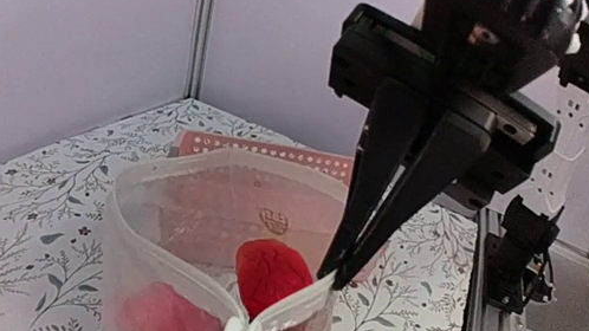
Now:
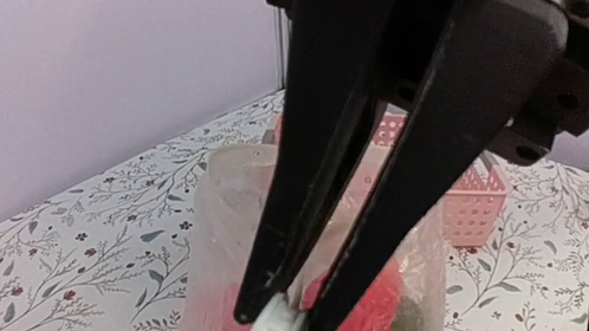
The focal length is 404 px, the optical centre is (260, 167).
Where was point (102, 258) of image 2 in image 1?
[2, 256]
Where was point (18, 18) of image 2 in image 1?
out of view
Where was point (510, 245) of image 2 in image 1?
[389, 283]
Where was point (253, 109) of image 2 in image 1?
[158, 115]
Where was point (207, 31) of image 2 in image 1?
[127, 32]
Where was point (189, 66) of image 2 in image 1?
[103, 65]
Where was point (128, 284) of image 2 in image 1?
[27, 286]
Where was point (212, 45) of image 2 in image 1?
[129, 46]
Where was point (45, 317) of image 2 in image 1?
out of view
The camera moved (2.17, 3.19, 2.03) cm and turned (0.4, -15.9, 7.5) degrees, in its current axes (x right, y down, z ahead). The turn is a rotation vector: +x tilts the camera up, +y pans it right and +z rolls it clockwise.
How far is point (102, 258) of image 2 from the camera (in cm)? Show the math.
Same point in image 1: (2, 256)
Lens distortion: too large to triangulate
Depth by eye ≈ 45.6 cm
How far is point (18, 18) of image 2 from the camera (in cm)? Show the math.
Same point in image 1: out of view, so can't triangulate
Depth by eye ≈ 47.8 cm
